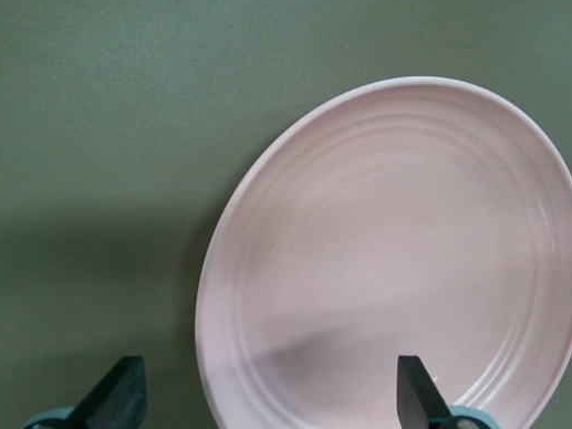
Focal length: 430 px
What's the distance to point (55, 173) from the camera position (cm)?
16.1cm
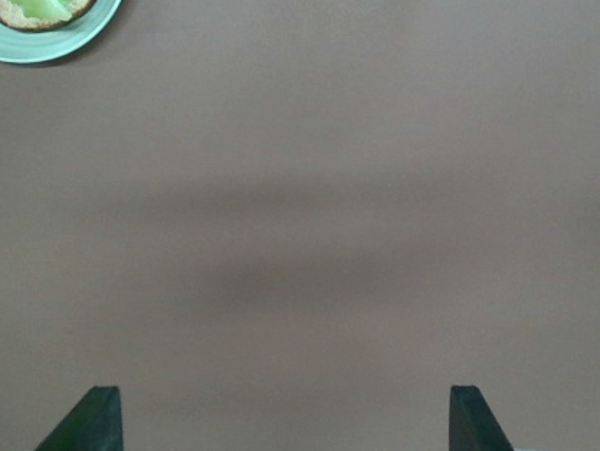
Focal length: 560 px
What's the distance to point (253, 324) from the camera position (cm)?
57.1cm
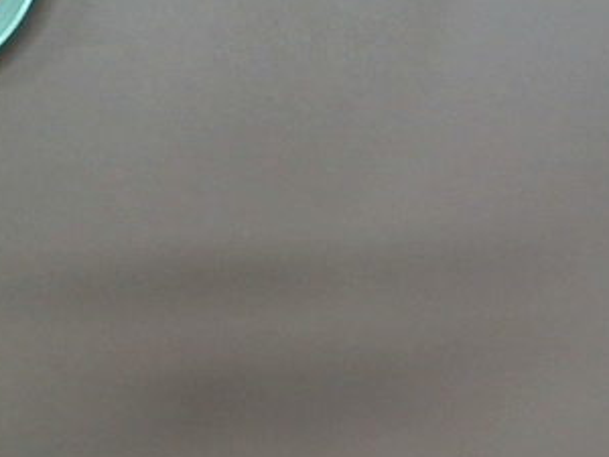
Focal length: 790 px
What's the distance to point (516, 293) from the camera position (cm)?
54.4cm
